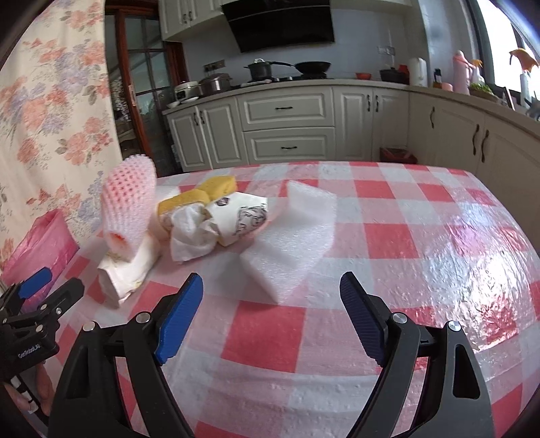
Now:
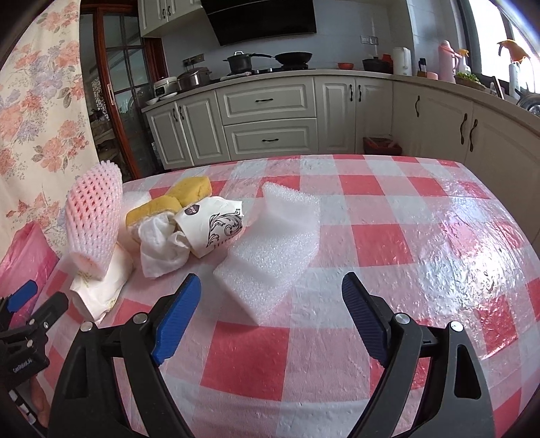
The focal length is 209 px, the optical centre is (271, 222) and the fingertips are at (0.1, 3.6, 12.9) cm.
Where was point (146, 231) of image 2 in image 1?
[179, 218]
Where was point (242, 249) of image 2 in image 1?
[266, 236]
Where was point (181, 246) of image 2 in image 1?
[212, 233]
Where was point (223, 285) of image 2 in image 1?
[248, 268]
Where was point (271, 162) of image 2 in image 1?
[292, 166]
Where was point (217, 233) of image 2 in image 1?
[245, 223]
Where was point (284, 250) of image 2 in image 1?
[305, 237]
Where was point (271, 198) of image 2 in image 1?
[294, 194]
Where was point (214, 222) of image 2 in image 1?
[242, 213]
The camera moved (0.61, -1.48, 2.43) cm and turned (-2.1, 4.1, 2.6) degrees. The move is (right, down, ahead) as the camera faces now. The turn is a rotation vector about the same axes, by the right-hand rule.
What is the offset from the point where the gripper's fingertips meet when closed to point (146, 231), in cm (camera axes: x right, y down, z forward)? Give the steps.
Same point in image 1: (179, 218)
Lens distortion: too large to triangulate
Depth: about 16.4 cm
Right of the camera: about -11.2 cm
Down from the camera: about 0.8 cm
From the fingertips = (right, down, depth) - fingertips = (-11.2, 0.8, 16.4) - (0.1, 3.6, 12.9) = (-11.3, -2.8, 3.5) cm
Between the fingers? no
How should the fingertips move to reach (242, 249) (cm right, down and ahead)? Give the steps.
Same point in image 1: (266, 236)
Lens distortion: small
Without the rotation = (266, 236) rotated by (2.1, -4.1, -2.6) degrees = (251, 229)
Disparity in y = 229 - 249 = -20 px
Pixels from centre = 229 - 222 = 7 px
Depth = (focal length * move down - pixels from centre * move ahead) / disparity = (209 * (-1.48) - 7 * 2.43) / (-20) = (-309.32 - 17.01) / (-20) = -326.33 / (-20) = 16.3 cm
Right of the camera = (x - centre x) * depth / focal length = (242 - 271) * 16.3 / 209 = -2.3 cm
Down from the camera = (y - centre y) * depth / focal length = (249 - 222) * 16.3 / 209 = 2.1 cm
From the fingertips = (right, down, depth) - fingertips = (-2.3, 2.1, 16.3) - (0.1, 3.6, 12.9) = (-2.4, -1.5, 3.4) cm
Between the fingers? no
